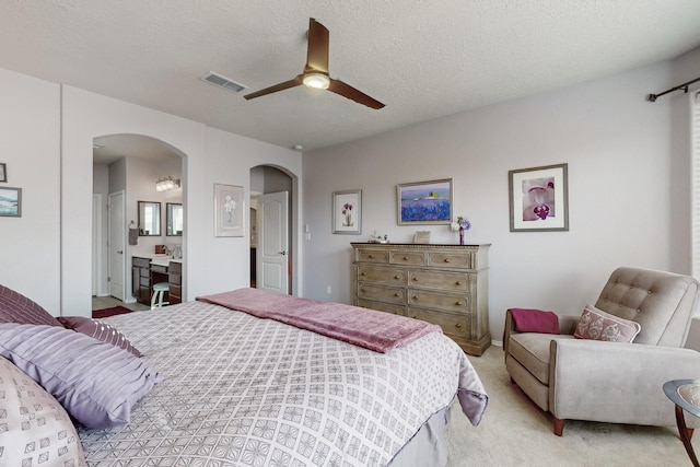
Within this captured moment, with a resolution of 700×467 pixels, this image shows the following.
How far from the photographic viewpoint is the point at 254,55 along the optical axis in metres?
2.45

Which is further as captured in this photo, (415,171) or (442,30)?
(415,171)

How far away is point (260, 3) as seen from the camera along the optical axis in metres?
1.91

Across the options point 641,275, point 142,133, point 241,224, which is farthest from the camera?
point 241,224

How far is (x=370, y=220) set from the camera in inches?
177

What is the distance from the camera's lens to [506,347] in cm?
258

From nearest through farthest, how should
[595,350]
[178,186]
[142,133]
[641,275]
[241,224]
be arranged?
[595,350], [641,275], [142,133], [241,224], [178,186]

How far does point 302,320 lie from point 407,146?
3.05 metres

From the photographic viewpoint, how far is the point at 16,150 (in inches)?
107

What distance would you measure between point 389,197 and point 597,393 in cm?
301

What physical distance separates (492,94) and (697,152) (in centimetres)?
169

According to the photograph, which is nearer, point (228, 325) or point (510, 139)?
point (228, 325)

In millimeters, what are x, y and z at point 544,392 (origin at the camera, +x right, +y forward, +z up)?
(1288, 2008, -1052)

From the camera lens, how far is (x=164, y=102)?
10.9 ft

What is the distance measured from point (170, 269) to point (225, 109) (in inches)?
94.8

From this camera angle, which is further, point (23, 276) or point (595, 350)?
point (23, 276)

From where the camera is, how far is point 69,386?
2.91 ft

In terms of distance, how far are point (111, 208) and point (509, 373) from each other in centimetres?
723

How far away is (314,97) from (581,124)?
2671 millimetres

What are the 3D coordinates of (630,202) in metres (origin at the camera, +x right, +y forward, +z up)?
(2.53, 2.73, 0.28)

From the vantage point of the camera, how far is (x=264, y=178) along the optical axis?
5887 mm

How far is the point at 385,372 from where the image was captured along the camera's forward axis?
1284 mm

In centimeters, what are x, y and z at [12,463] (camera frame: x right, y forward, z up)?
(-65, 58, -44)
